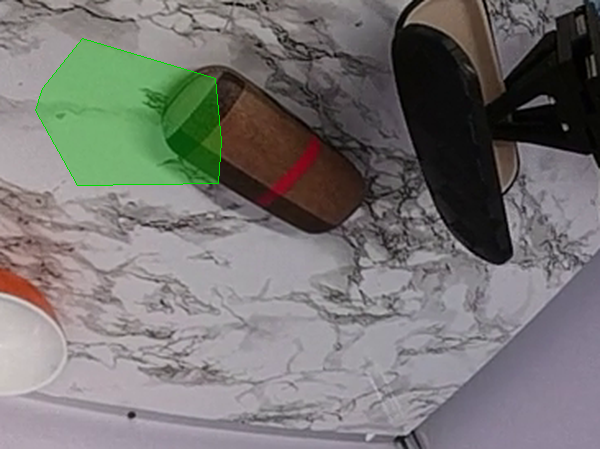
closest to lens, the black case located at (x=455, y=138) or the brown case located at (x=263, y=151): black case
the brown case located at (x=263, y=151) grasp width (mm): 61
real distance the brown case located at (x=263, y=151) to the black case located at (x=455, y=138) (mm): 125
